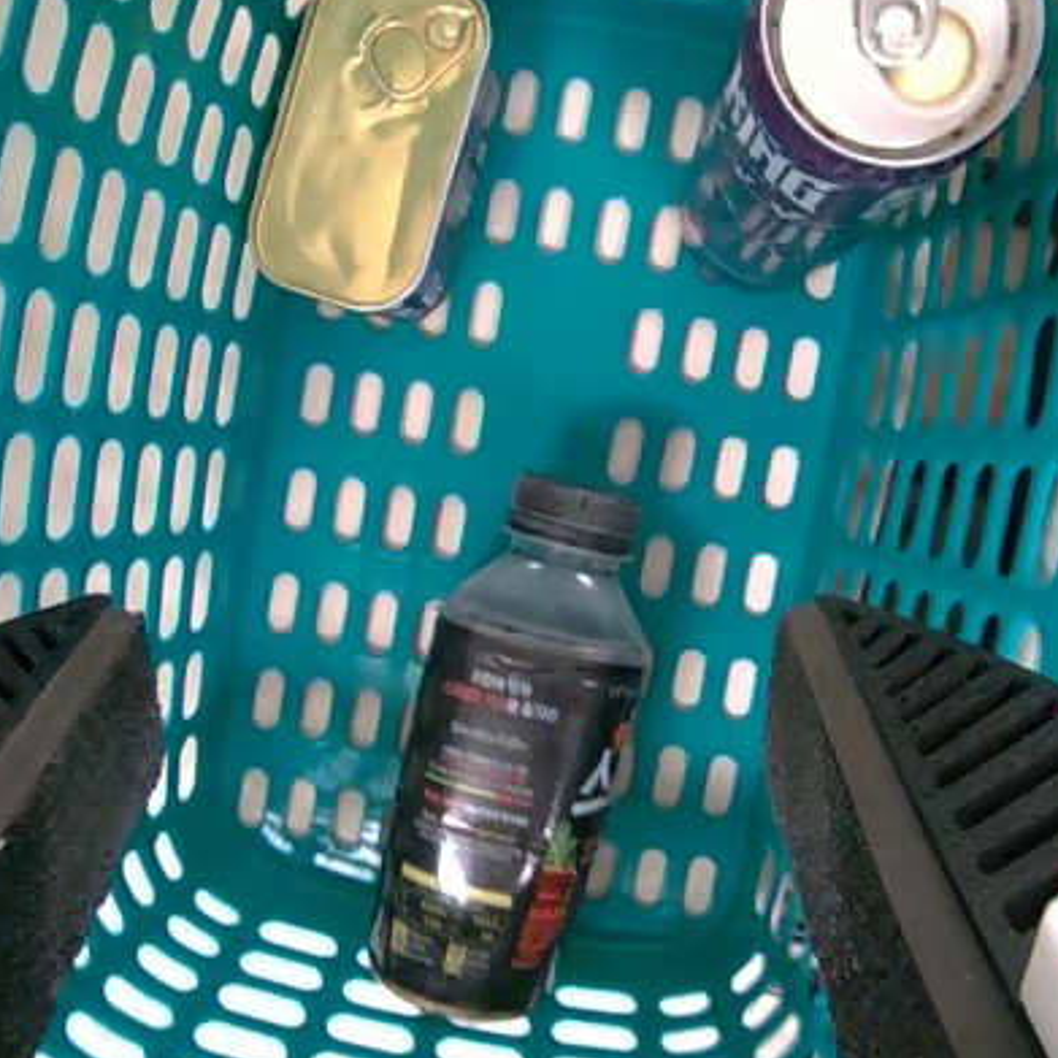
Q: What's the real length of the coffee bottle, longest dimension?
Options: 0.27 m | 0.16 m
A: 0.16 m
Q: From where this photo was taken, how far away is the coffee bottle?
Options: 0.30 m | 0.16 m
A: 0.30 m
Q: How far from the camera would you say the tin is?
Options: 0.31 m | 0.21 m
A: 0.31 m
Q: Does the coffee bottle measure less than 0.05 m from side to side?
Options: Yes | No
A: No
